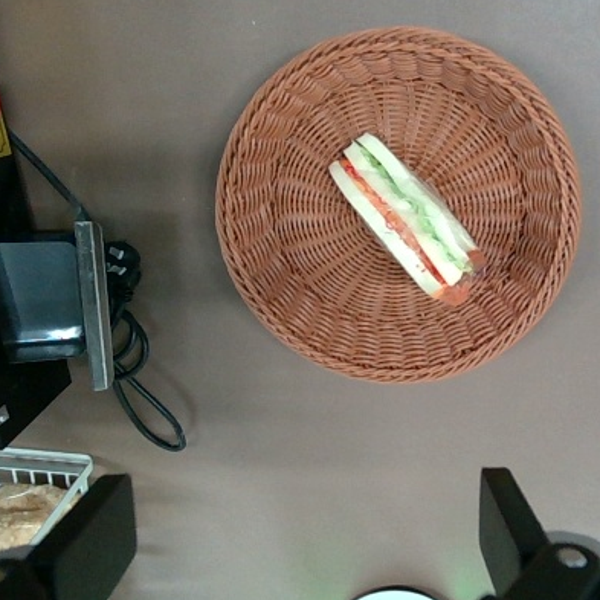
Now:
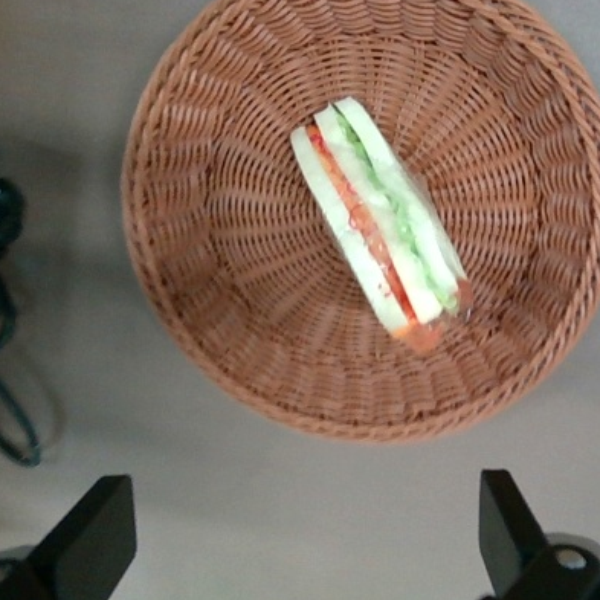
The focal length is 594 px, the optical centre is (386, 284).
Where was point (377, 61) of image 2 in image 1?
[381, 101]
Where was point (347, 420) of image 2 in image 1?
[410, 367]
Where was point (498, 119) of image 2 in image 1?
[477, 124]
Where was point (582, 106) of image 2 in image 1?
[535, 108]
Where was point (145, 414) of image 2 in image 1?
[257, 394]
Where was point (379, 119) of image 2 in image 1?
[390, 143]
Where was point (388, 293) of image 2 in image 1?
[424, 269]
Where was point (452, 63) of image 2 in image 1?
[436, 91]
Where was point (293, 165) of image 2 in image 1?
[334, 189]
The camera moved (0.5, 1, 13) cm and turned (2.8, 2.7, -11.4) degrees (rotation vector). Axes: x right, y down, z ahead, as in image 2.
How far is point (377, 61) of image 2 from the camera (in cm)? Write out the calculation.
In image 1: (381, 101)
Lens distortion: small
Corrected for the turn = (381, 101) rotated by (-2.8, -2.7, 11.4) degrees = (386, 132)
Shift in y = 132 - 61 = 71 px
Pixels from centre = 132 - 284 = -152 px
Depth = (focal length · move down - pixels from centre · move ahead) / shift = (594 · 1 - (-152) · 13) / 71 = (594 - (-1976)) / 71 = 2570 / 71 = 36.2 cm
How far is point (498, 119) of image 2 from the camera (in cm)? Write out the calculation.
In image 1: (477, 124)
Lens distortion: small
Corrected for the turn = (477, 124) rotated by (-2.8, -2.7, 11.4) degrees = (474, 174)
Shift in y = 174 - 119 = 55 px
Pixels from centre = 174 - 284 = -110 px
Depth = (focal length · move down - pixels from centre · move ahead) / shift = (594 · 1 - (-110) · 13) / 55 = (594 - (-1430)) / 55 = 2024 / 55 = 36.8 cm
